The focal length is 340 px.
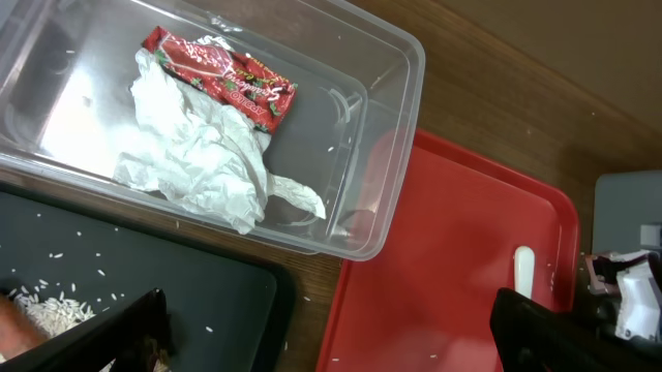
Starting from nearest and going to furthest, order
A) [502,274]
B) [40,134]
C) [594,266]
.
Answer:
[40,134]
[594,266]
[502,274]

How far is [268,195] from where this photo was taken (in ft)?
1.018

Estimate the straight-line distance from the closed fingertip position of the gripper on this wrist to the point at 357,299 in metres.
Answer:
0.251

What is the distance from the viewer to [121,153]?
0.899 feet

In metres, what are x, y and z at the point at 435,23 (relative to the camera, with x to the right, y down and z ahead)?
(0.128, -0.202, 0.412)

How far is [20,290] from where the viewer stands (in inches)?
9.84

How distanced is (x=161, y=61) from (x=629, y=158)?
2.074 feet

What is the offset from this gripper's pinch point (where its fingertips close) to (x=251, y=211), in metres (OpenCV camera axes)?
(-0.049, -0.019, 0.114)

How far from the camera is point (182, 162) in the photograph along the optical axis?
9.70 inches

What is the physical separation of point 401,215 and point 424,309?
10.2 cm

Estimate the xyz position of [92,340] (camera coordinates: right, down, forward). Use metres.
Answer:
(-0.048, 0.031, 0.066)

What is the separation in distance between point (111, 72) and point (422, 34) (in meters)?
0.332

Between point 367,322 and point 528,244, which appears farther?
point 528,244

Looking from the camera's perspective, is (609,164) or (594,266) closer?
(594,266)

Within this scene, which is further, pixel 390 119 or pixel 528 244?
pixel 528 244

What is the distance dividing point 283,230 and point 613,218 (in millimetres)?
430

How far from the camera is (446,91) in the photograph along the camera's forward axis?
1.322ft

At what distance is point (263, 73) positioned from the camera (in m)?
0.318

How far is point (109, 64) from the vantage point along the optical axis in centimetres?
28.6

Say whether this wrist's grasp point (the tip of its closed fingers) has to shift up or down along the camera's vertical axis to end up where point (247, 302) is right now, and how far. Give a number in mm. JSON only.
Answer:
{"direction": "down", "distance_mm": 70}

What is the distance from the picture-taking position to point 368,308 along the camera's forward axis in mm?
335

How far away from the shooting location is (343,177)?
341 mm

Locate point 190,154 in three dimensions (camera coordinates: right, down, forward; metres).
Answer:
(-0.103, -0.024, 0.246)

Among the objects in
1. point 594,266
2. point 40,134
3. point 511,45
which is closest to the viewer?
point 40,134

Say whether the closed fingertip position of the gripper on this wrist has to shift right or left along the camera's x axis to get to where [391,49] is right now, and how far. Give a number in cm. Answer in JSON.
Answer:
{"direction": "right", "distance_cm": 5.1}

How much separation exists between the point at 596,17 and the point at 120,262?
70.7cm

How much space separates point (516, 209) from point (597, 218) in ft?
0.467
